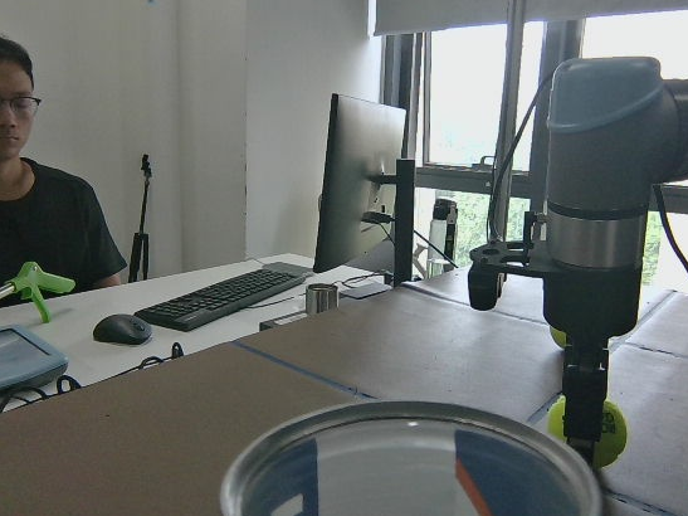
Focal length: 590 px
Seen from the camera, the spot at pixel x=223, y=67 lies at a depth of 238.9 centimetres.
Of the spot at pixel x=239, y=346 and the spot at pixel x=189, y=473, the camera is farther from the spot at pixel x=239, y=346.
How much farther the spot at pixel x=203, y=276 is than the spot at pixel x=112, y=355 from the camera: 55.0 centimetres.
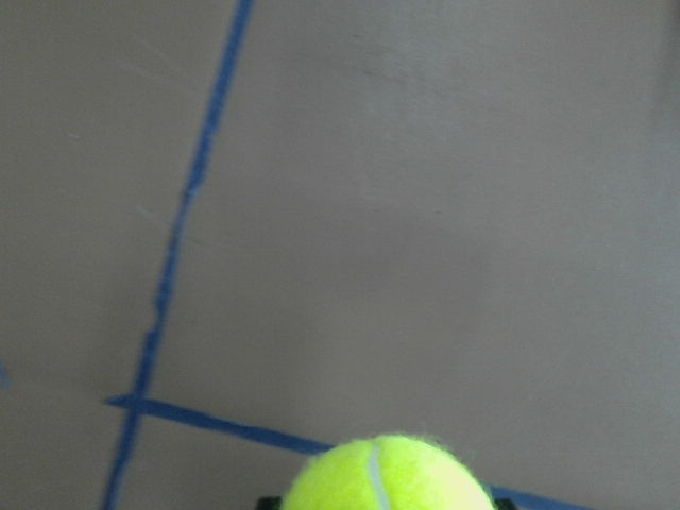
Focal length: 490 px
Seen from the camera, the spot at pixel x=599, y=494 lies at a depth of 31.2 centimetres.
